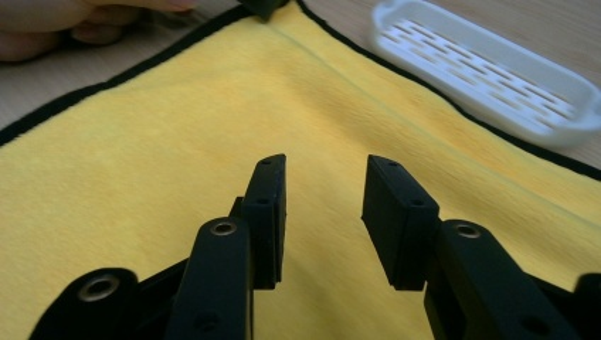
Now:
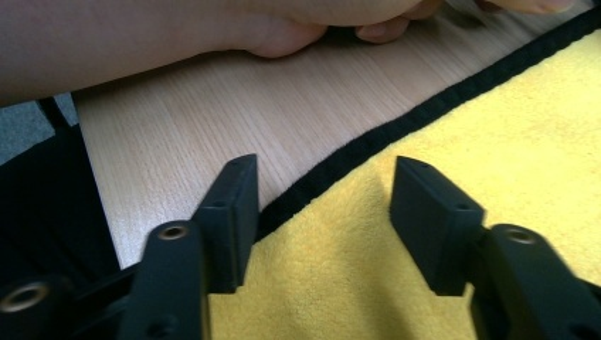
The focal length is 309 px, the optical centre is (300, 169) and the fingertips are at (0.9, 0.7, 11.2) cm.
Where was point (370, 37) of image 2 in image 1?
[87, 39]
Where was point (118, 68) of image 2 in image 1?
out of view
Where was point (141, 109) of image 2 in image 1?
out of view
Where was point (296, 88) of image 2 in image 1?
[35, 79]
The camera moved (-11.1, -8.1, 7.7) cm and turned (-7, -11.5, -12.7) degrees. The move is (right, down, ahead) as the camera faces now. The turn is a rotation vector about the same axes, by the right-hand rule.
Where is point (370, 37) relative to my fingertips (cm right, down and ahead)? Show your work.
Match in image 1: (87, 39)
Lens distortion: small
With the camera's turn undone = (87, 39) rotated by (7, 11.5, 12.7) degrees = (193, -28)
Shift in x = 193 - 370 = -177 px
Pixels from centre = 193 - 300 = -107 px
Depth = (focal length * move right - pixels from centre * move ahead) / shift = (309 * (-11.1) - (-107) * 7.7) / (-177) = (-3429.9 - (-823.9)) / (-177) = -2606 / (-177) = 14.7 cm
Right of the camera = (x - centre x) * depth / focal length = (370 - 300) * 14.7 / 309 = 3.3 cm
Down from the camera = (y - centre y) * depth / focal length = (37 - 169) * 14.7 / 309 = -6.3 cm
From the fingertips = (right, down, depth) - fingertips = (3.3, -6.3, 14.7) - (0.9, 0.7, 11.2) = (2.4, -7.0, 3.5) cm
If I closed now, would that point be between the fingertips? no
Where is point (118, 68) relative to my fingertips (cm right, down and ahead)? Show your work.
Match in image 1: out of view, so can't triangulate
Depth by eye ≈ 12.8 cm
Right of the camera = (x - centre x) * depth / focal length = (118 - 300) * 12.8 / 309 = -7.5 cm
Down from the camera = (y - centre y) * depth / focal length = (68 - 169) * 12.8 / 309 = -4.2 cm
From the fingertips = (right, down, depth) - fingertips = (-7.5, -4.2, 12.8) - (0.9, 0.7, 11.2) = (-8.4, -4.9, 1.6) cm
If I closed now, would that point be between the fingertips? no
